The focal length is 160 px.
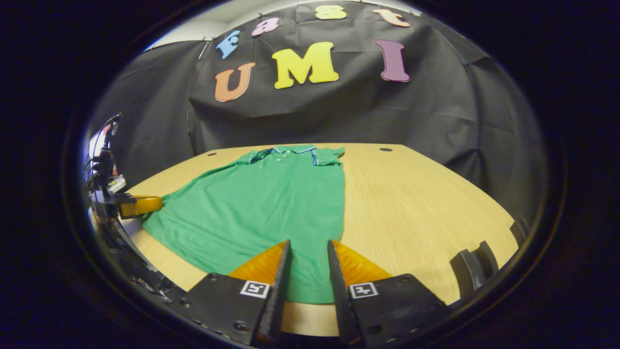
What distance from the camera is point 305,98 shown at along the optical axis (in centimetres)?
68.2

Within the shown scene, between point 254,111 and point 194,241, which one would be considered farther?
point 254,111

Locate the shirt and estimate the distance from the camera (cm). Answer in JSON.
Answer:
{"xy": [261, 203], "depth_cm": 27.1}

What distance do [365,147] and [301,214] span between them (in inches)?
19.94

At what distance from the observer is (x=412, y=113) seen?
1.861ft

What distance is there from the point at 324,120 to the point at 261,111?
36.0 cm

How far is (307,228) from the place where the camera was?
20.5 cm

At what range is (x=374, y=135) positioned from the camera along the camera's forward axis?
69.5 cm

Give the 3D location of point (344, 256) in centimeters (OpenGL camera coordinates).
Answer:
(2.8, -7.4, -11.3)

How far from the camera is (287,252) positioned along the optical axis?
12.5 centimetres

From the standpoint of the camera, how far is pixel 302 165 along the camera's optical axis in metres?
0.436

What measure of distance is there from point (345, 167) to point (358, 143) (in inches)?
15.54

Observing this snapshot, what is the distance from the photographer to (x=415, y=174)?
0.340 m

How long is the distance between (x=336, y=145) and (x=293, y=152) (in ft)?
0.732

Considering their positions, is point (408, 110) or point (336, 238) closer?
point (336, 238)

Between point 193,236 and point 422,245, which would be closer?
point 422,245

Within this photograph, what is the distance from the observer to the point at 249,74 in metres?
0.677

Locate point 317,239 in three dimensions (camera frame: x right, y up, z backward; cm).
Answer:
(0.7, -8.7, -18.3)
